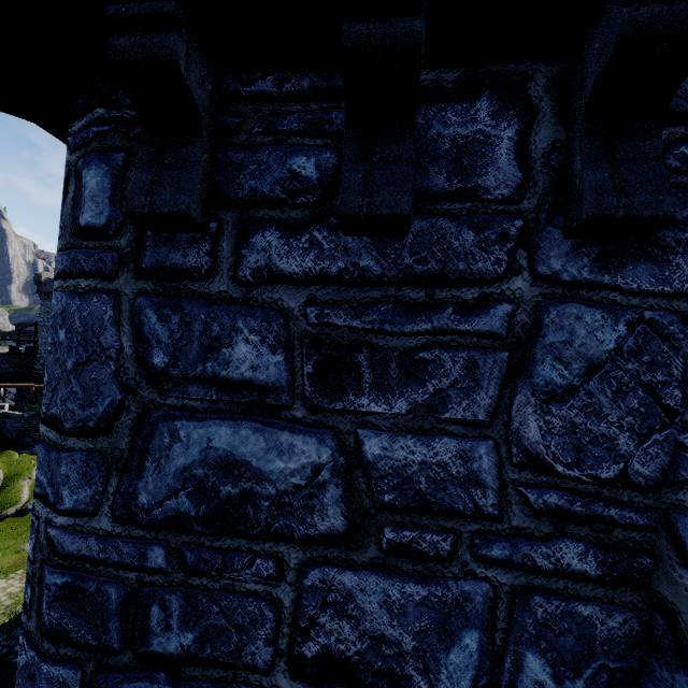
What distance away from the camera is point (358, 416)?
161cm

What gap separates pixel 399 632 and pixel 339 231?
1865 mm

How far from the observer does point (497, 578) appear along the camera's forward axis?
151 centimetres

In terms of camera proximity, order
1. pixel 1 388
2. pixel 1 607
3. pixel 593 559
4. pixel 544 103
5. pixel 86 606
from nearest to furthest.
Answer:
pixel 593 559, pixel 544 103, pixel 86 606, pixel 1 607, pixel 1 388

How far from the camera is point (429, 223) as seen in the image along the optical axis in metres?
1.62

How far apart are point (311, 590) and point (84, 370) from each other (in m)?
1.58

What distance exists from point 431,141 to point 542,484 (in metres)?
1.65

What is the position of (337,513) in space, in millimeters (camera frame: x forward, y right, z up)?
(1603, -33, -789)

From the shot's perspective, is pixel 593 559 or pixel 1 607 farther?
pixel 1 607

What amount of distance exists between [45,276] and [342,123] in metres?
70.2

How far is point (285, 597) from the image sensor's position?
63.4 inches

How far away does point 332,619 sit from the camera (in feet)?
5.19

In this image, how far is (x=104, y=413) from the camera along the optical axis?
1765mm

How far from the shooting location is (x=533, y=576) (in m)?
1.49

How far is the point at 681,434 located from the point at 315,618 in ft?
5.86

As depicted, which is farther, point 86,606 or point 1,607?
point 1,607

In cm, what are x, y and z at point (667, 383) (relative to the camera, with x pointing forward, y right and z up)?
(147, 138, -17)

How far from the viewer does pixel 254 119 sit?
68.9 inches

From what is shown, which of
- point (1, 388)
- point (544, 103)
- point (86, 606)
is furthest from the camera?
point (1, 388)

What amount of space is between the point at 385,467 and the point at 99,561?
1.52m

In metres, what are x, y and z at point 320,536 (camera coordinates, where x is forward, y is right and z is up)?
(1.61, -0.11, -0.90)

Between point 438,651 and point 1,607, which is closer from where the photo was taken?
point 438,651

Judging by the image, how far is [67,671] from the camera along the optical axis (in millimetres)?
1719
